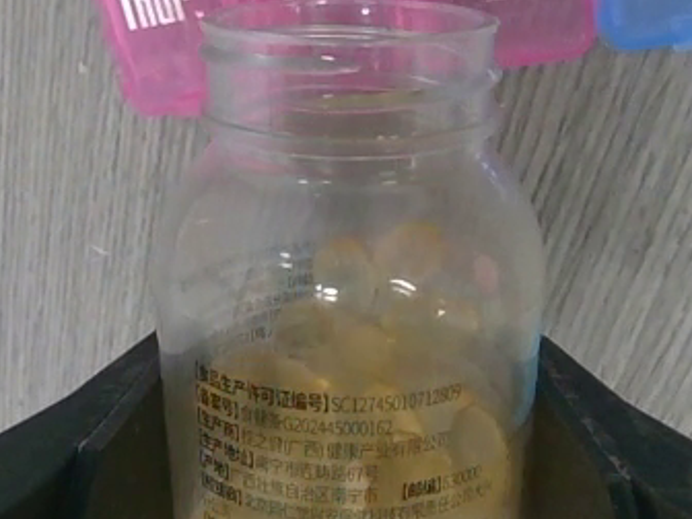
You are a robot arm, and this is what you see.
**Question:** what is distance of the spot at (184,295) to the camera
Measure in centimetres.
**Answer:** That's 10.4 cm.

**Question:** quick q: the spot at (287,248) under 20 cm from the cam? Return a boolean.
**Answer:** true

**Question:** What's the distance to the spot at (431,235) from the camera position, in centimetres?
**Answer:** Its depth is about 9.6 cm.

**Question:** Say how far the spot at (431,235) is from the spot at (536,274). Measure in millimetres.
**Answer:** Approximately 19 mm.

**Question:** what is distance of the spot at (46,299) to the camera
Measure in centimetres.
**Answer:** The spot at (46,299) sits about 22.4 cm away.

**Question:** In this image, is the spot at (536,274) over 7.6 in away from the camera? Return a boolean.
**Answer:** false

